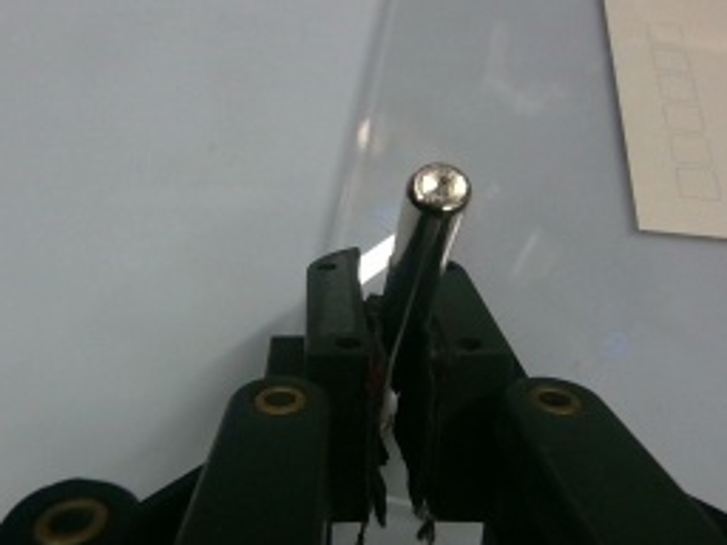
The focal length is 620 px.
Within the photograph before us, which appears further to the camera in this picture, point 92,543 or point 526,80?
point 526,80

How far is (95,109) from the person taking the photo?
156 millimetres

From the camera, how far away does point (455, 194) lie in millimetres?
68

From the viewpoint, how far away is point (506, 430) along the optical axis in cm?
7.2

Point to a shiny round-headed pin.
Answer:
[424, 245]

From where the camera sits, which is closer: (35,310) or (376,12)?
(35,310)

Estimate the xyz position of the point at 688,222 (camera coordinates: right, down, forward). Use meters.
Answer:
(0.072, -0.011, 0.143)

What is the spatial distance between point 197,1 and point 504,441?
0.524 ft

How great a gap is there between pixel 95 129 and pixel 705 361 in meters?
0.149

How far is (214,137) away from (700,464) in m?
0.125

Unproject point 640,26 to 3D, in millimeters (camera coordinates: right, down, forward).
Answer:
(76, -68, 176)

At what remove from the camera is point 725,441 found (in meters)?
0.117

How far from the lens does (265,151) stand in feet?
0.492

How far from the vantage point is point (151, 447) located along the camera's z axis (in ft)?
0.366

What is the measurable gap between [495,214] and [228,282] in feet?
0.203

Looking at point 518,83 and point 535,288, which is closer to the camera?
point 535,288

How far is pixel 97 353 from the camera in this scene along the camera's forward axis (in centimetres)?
12.1

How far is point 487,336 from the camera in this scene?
0.080 meters
